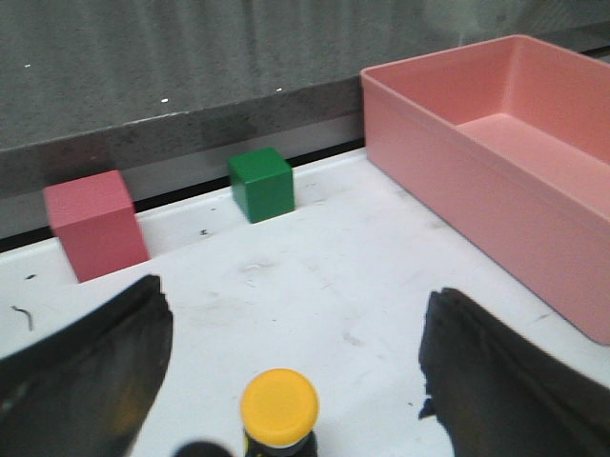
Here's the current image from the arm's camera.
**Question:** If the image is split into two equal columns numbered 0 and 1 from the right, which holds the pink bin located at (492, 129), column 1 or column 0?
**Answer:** column 0

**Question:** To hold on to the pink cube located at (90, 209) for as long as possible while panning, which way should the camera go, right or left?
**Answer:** left

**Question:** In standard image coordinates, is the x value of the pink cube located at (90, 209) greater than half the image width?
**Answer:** no

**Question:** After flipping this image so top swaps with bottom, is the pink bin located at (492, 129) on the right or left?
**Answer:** right

